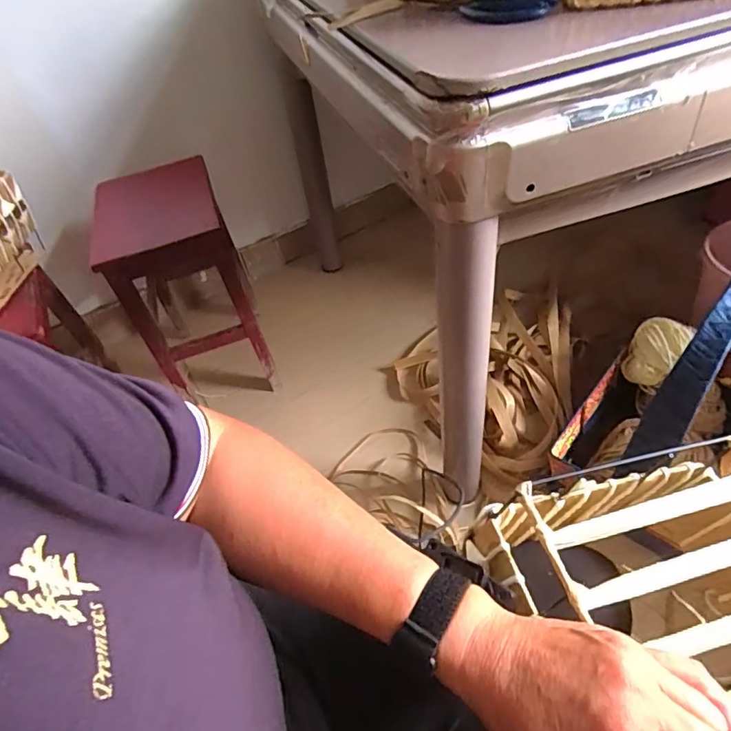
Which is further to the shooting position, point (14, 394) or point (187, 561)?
point (187, 561)

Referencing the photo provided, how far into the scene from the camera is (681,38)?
457 mm

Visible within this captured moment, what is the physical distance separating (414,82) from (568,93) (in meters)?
0.14

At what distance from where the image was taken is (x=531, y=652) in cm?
26.3

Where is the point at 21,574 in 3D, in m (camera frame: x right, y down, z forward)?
(-0.140, 0.085, 0.206)

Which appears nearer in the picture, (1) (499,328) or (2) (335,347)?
(1) (499,328)

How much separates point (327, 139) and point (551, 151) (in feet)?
3.74

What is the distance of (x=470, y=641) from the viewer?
27.5cm

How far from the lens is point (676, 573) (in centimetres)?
31.6

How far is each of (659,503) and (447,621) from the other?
0.579 ft

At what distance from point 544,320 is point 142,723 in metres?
1.14

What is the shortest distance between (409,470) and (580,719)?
2.758ft

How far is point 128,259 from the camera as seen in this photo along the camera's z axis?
913mm

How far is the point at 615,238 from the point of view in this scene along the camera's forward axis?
1268 millimetres

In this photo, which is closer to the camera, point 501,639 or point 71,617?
point 71,617

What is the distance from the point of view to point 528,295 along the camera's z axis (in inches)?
51.38

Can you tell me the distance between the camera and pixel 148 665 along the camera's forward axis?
0.22 m

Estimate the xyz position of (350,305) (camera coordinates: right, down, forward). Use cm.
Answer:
(-4.8, -18.7, 157.3)

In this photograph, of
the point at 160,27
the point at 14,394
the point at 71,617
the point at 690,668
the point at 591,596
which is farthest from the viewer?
the point at 160,27

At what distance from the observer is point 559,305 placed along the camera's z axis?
1.20m

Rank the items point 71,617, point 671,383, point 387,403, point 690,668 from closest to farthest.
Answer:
point 71,617 < point 690,668 < point 671,383 < point 387,403

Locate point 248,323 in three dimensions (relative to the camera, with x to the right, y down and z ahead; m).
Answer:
(-0.252, -0.091, 1.089)

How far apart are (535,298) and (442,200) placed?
2.847 feet
